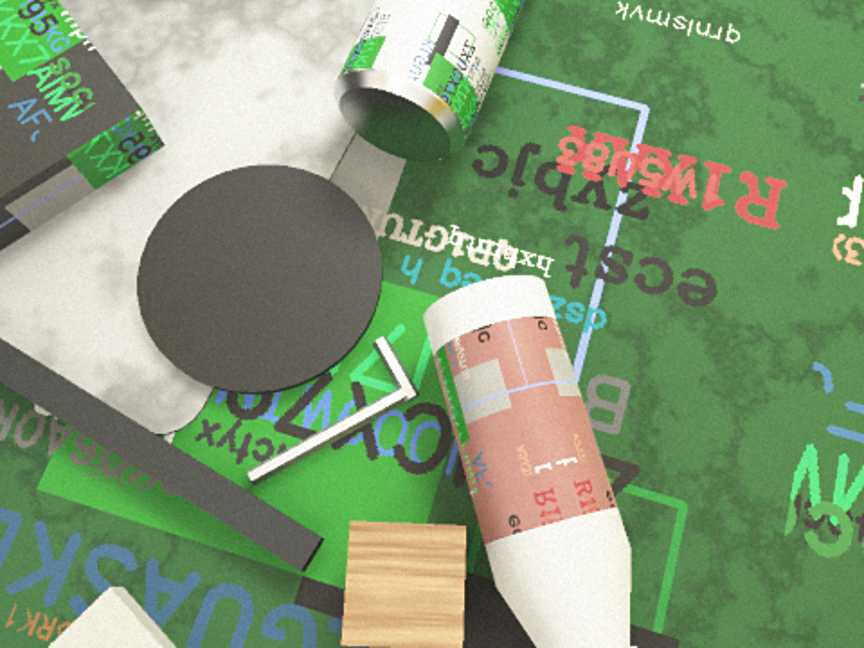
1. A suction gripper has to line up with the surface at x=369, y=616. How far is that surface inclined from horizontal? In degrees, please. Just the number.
0
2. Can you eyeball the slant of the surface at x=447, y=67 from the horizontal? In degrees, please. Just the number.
34
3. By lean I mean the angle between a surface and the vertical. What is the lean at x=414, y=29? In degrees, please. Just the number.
89
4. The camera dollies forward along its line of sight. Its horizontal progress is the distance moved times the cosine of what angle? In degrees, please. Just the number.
72
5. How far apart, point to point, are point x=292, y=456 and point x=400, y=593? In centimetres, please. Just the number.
6.9
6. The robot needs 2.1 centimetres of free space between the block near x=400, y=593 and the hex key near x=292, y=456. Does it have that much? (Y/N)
Y
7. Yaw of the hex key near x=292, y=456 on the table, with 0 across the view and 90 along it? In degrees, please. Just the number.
29
